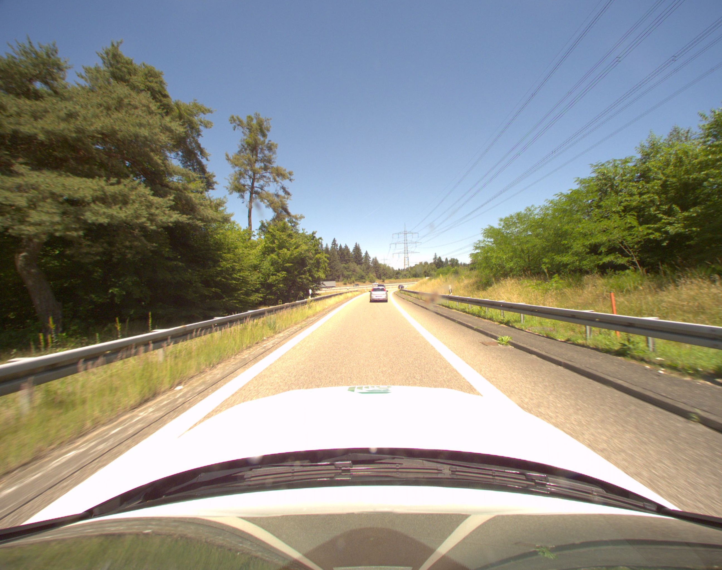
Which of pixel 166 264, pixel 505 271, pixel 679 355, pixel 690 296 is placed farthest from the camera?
pixel 505 271

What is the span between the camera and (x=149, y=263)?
11.6 meters

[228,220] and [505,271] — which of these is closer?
[228,220]

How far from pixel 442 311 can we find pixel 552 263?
285 inches

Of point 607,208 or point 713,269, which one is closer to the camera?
point 713,269

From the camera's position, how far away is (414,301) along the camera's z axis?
77.5 feet

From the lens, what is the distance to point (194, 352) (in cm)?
537

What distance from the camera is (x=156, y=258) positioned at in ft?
34.5

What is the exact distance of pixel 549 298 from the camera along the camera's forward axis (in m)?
11.6

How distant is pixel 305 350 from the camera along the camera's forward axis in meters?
6.45

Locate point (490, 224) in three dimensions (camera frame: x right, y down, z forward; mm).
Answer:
(10356, -4867, 22577)

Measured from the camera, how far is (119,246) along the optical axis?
9.05 meters

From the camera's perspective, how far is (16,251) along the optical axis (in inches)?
325

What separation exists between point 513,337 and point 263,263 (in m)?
17.7

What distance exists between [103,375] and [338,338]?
499 cm

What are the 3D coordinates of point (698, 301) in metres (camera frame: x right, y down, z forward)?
(8.59, 0.47, 6.98)

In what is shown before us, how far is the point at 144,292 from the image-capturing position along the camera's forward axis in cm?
1035

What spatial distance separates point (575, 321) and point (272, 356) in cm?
675

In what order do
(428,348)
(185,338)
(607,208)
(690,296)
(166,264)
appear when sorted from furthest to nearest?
1. (607,208)
2. (166,264)
3. (690,296)
4. (428,348)
5. (185,338)

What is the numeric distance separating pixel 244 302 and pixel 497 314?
13396mm

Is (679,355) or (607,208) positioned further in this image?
(607,208)

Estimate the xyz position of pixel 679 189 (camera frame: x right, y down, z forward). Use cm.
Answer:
(1337, -397, 1154)

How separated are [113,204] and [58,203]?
95cm
